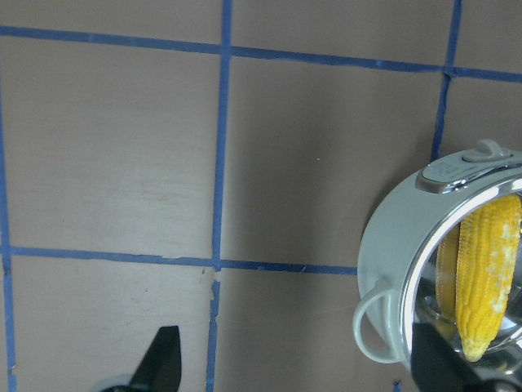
The forward offset of the corn near x=490, y=230 from the gripper's fingertips along the approach axis is 19.7 cm.
Relative to the jaws, the side-to-side position of the corn near x=490, y=230 is 19.9 cm right.
Aligning the fingers with the corn near x=490, y=230, as seen in the wrist camera, takes a vertical move of 0.4 cm up.
